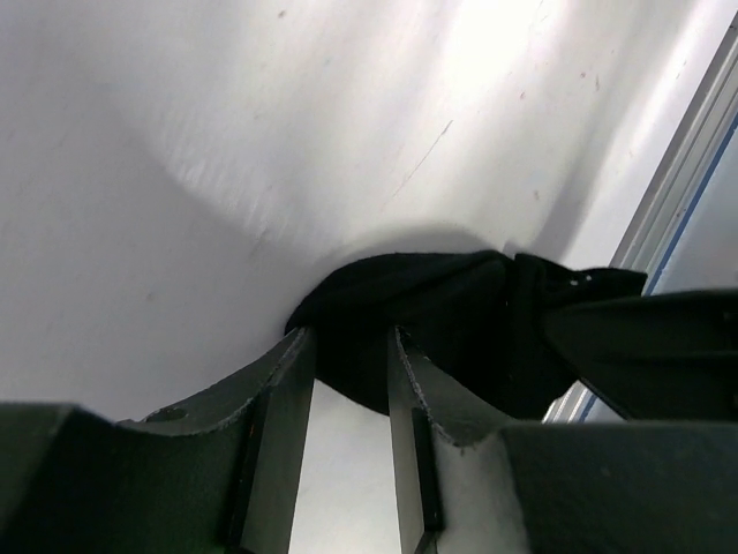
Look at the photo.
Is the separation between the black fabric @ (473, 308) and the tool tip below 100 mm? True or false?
true
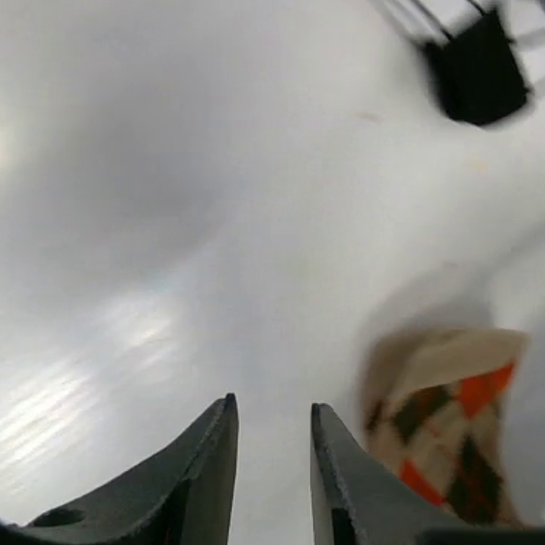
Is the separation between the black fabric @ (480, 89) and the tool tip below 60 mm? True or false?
false
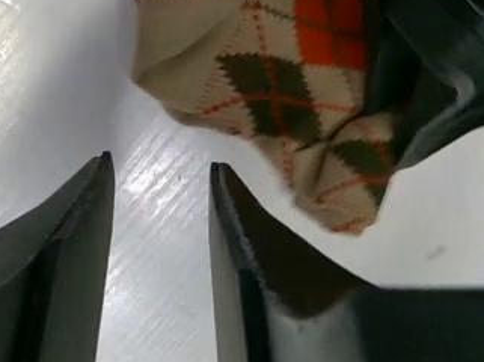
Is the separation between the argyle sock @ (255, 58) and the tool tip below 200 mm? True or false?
true
